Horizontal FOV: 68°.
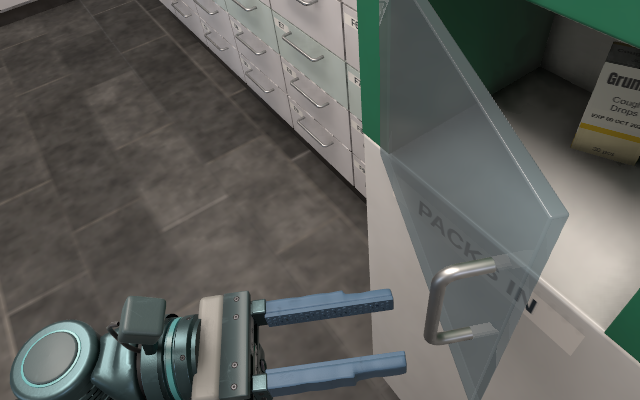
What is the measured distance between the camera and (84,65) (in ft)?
8.827

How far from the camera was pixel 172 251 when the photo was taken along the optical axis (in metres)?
1.768

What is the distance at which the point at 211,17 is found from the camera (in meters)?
2.097

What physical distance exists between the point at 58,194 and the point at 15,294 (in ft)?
1.583

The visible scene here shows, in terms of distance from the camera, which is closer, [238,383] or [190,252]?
[238,383]

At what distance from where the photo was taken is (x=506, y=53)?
657 millimetres

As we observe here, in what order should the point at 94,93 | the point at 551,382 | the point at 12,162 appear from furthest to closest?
the point at 94,93
the point at 12,162
the point at 551,382

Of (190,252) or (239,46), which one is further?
(239,46)

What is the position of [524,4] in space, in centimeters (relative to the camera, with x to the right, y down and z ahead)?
(26.4, -25.2, 61.2)

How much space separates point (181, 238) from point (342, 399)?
854 mm

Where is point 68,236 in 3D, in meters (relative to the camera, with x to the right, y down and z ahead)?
(-0.992, 0.144, 1.869)

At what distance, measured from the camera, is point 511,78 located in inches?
27.74

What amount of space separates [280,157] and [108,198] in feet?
2.423

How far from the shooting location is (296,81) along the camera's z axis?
164.3 cm

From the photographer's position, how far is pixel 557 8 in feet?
1.084

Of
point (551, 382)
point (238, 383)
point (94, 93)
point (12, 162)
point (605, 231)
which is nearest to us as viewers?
point (238, 383)

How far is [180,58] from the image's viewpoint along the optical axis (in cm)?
263.5

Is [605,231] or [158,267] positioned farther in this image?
[158,267]

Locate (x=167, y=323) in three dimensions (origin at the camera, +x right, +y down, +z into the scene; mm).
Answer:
(-113, 91, 351)

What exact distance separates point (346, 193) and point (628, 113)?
134.8cm

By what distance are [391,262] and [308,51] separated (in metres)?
0.852

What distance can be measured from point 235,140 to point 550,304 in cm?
179.2

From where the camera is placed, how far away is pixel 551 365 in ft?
1.841
